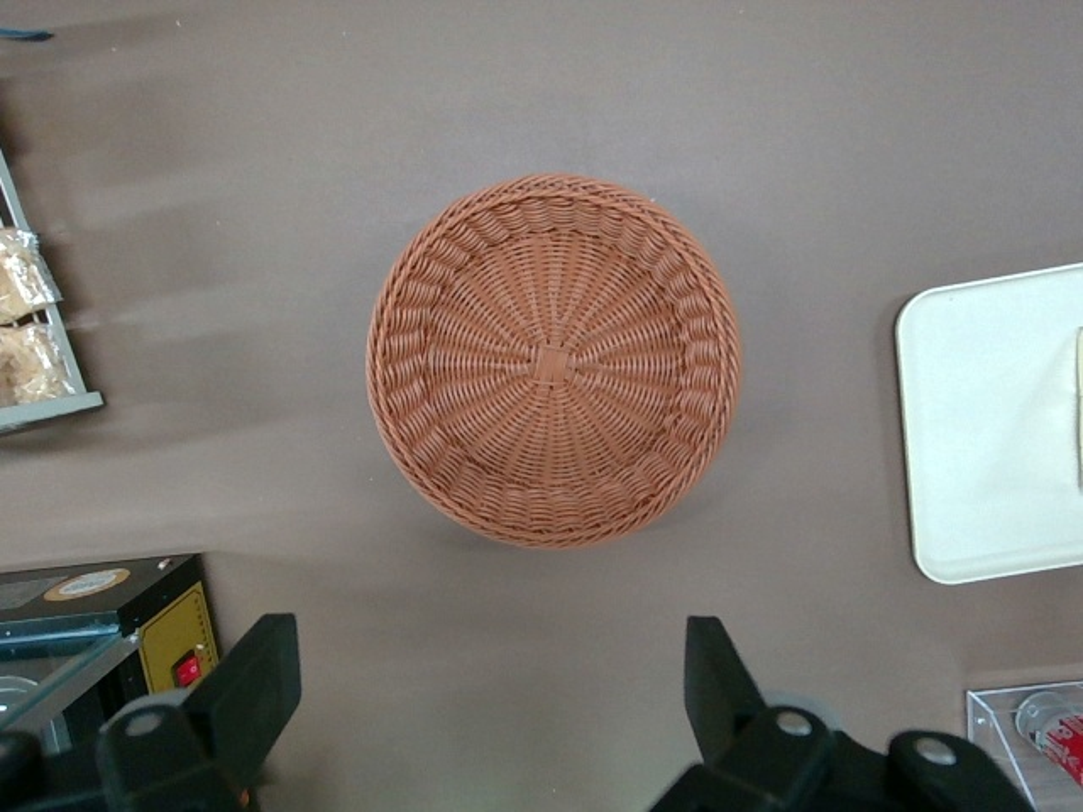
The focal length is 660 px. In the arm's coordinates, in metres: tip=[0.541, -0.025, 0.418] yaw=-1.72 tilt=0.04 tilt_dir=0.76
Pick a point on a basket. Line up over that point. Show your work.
Basket: at (554, 345)
Going straight down, the gripper lands at: (544, 409)
Error right in the image ≈ 0.009 m
Error up in the image ≈ 0.055 m
Image right, in the arm's axes = (cos(yaw), sin(yaw)) = (cos(-1.72), sin(-1.72)) = (-0.149, -0.989)
Image up, in the arm's axes = (-sin(yaw), cos(yaw)) = (0.989, -0.149)
Move = error right × image right + error up × image up = 0.009 × (-0.149, -0.989) + 0.055 × (0.989, -0.149) = (0.053, -0.017) m
New position = tip + move = (0.541, -0.025) + (0.053, -0.017) = (0.594, -0.042) m
Length of the move = √(0.053² + (-0.017)²) = 0.056 m
Lined up already (within 0.02 m)? 0.056 ≥ 0.02, so no
